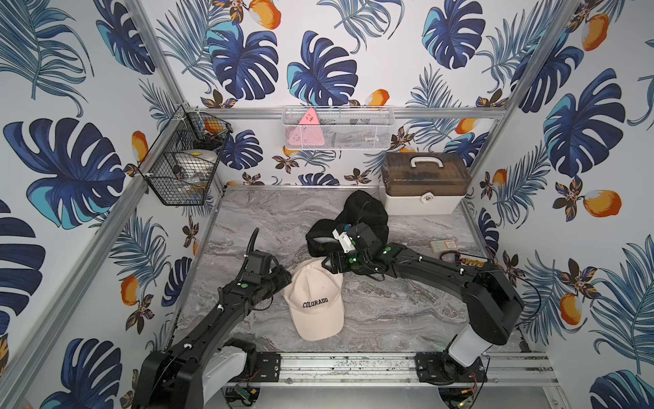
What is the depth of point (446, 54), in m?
0.809
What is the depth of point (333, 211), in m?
1.151
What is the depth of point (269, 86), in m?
0.888
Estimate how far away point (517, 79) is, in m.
0.869
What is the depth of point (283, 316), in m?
0.860
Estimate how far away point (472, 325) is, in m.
0.494
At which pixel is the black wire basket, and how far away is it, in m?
(180, 171), 0.858 m
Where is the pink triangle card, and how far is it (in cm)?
(309, 130), 93.7 cm
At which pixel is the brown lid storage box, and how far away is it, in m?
(422, 183), 1.022 m
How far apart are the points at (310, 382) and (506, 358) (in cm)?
60.9
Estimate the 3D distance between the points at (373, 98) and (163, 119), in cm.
72.7
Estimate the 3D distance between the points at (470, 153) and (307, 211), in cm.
76.7
